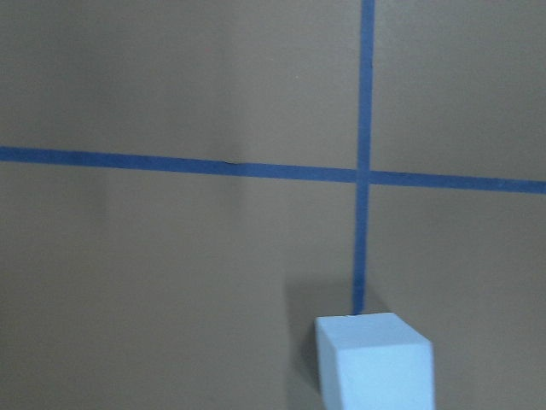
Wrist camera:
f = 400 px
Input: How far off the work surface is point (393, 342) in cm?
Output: Its height is 5.6cm.
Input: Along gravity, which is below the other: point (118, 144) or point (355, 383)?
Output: It's point (118, 144).
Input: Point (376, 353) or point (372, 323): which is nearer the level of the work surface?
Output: Point (372, 323) is lower.
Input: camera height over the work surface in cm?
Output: It's 28.6cm up.
